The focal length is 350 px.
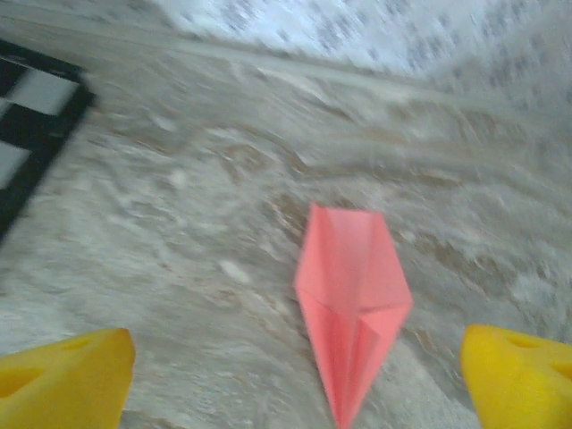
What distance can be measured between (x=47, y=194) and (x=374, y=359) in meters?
0.34

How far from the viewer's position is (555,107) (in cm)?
48.3

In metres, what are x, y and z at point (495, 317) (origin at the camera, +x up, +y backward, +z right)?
(-0.107, -0.360, 0.213)

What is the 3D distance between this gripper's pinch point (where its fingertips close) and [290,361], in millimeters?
241

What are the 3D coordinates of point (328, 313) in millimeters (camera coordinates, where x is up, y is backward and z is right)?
(-88, -314, 34)

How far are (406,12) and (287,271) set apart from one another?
0.31 metres

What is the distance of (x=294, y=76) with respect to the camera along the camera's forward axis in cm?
42.8

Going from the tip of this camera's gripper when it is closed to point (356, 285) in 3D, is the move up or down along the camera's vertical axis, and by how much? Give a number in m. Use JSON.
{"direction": "down", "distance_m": 0.031}

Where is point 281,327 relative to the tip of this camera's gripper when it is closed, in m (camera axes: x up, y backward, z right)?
(-0.069, -0.230, -0.009)

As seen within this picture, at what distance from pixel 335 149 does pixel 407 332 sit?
0.684ft

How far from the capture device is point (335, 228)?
13.48 inches

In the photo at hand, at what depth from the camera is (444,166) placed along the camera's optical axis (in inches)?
16.43

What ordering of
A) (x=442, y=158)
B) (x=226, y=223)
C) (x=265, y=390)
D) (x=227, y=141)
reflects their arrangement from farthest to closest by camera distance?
(x=442, y=158), (x=227, y=141), (x=226, y=223), (x=265, y=390)

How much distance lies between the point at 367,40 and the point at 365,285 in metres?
0.29

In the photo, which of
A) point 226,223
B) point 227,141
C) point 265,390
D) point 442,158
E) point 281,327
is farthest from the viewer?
point 442,158

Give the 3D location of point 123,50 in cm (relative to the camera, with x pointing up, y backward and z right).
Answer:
(19.1, -40.2, -19.3)

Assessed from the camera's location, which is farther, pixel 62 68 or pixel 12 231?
pixel 62 68

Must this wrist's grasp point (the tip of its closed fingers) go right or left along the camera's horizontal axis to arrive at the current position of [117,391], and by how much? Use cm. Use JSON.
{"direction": "left", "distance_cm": 4.4}

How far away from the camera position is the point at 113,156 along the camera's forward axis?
354mm

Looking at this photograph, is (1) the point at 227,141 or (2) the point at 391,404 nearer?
(2) the point at 391,404

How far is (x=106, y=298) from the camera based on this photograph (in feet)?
1.01

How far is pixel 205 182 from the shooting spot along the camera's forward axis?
0.36m

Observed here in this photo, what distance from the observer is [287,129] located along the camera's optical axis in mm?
400

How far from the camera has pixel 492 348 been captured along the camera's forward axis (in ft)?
0.26

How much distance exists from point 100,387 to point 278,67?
415 millimetres

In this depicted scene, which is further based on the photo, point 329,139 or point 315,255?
point 329,139

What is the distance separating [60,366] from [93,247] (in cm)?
28.6
